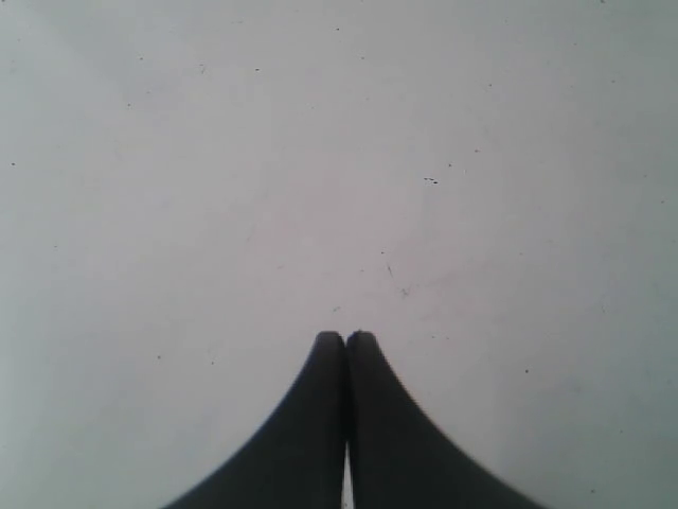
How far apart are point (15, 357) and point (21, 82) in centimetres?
33.7

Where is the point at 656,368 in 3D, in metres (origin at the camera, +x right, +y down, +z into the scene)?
(0.134, 0.058, 0.222)

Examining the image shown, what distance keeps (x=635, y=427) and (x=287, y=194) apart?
0.722ft

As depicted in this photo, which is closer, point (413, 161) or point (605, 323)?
point (605, 323)

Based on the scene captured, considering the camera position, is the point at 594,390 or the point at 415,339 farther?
the point at 415,339

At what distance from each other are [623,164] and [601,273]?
2.95 inches

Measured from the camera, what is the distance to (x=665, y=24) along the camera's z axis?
1.182 feet

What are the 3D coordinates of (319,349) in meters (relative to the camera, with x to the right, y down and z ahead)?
(-0.004, 0.024, 0.106)

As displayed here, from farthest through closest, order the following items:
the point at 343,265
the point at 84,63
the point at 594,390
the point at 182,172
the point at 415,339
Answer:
1. the point at 84,63
2. the point at 182,172
3. the point at 343,265
4. the point at 415,339
5. the point at 594,390

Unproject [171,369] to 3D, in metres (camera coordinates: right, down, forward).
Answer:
(-0.086, 0.072, 0.271)

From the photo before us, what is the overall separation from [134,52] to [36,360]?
327mm

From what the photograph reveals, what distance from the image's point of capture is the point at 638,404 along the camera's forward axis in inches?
8.48

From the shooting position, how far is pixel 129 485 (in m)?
0.238

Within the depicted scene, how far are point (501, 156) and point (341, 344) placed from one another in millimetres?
239

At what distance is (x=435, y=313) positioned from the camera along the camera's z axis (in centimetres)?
25.8

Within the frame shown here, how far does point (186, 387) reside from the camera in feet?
0.862

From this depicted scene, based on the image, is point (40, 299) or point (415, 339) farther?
point (40, 299)

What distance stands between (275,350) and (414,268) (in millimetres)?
84

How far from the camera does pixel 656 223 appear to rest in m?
0.265

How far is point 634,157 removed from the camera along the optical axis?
0.293 meters

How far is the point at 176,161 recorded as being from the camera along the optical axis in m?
0.383

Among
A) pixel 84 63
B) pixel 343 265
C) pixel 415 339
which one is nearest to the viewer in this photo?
pixel 415 339

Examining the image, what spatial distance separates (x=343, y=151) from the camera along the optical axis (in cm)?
34.9
